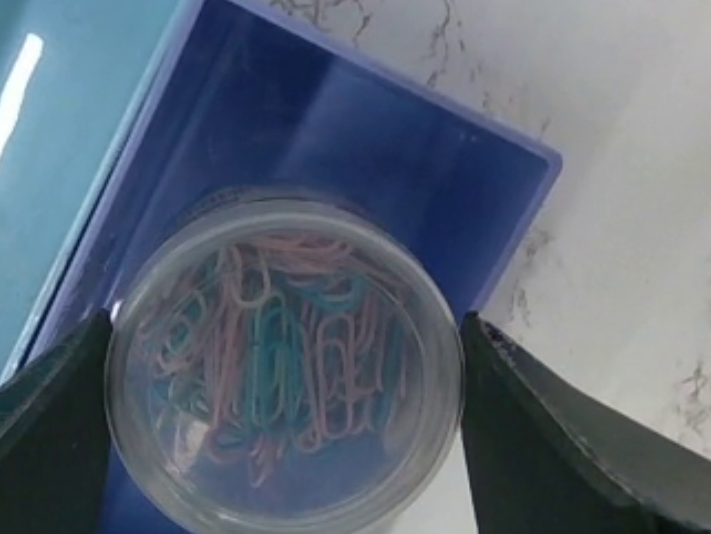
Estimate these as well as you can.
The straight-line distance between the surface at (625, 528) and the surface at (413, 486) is 0.07m.
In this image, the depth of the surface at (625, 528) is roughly 0.08m.
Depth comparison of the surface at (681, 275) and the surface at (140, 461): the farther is the surface at (681, 275).
